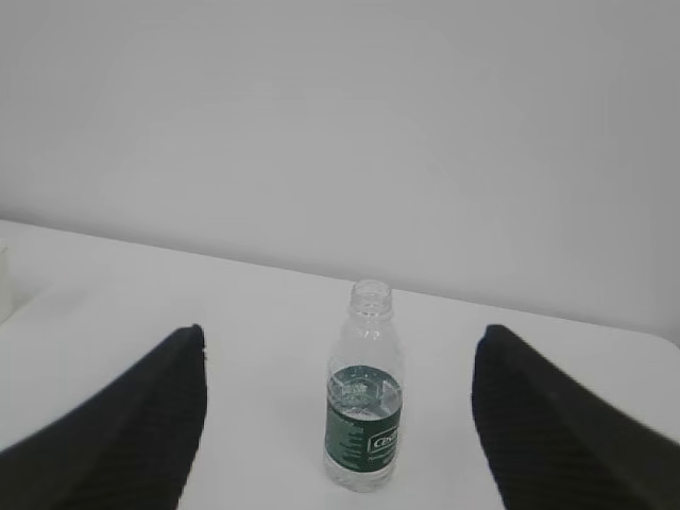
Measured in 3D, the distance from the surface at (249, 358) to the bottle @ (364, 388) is 21.3 centimetres.
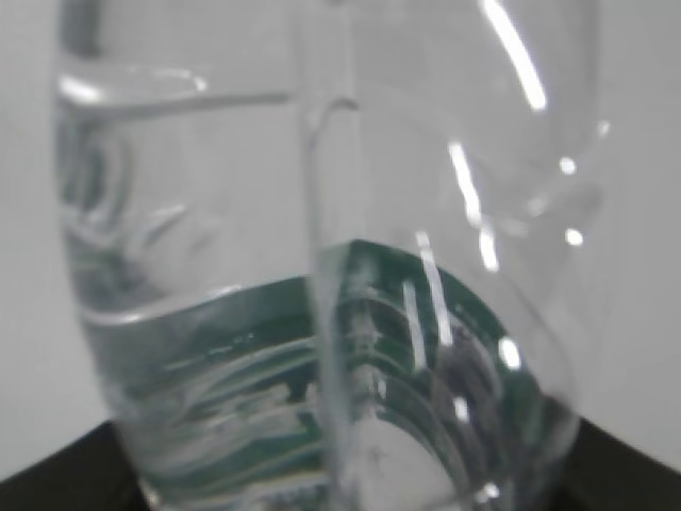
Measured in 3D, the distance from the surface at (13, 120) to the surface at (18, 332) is 11.2 centimetres.
